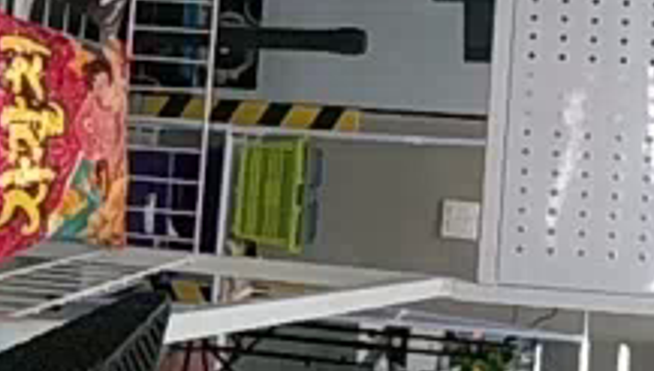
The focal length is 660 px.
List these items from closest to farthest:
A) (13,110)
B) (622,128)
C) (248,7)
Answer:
1. (13,110)
2. (622,128)
3. (248,7)

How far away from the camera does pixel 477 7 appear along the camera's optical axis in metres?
1.465

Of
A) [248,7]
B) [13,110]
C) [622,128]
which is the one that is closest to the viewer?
[13,110]

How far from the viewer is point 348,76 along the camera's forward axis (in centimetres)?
229.8

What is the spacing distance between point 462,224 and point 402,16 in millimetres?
751

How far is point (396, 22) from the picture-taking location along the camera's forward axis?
225.0 centimetres

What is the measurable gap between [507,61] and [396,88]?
1.753 metres

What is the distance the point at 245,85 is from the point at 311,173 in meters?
0.484

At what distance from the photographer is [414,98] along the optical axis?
2.244 meters

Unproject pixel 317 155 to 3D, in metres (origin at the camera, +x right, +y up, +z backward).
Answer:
(-0.022, 0.103, -2.203)

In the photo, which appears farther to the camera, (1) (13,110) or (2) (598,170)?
(2) (598,170)

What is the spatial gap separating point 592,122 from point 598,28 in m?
0.079

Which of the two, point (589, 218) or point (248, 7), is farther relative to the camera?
point (248, 7)

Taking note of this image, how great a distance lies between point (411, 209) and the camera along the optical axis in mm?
2225

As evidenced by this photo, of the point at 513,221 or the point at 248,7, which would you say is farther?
the point at 248,7

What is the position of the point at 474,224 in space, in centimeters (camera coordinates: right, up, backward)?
(49.8, -13.0, -216.5)

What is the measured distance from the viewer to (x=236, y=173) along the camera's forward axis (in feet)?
6.645

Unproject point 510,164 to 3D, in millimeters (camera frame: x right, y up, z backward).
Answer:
(151, 17, -523)

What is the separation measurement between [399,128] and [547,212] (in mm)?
1772

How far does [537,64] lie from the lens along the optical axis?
520 mm

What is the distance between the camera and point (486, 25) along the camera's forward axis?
58.33 inches

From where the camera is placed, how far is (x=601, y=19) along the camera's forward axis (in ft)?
1.675

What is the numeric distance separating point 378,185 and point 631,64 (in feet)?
5.750
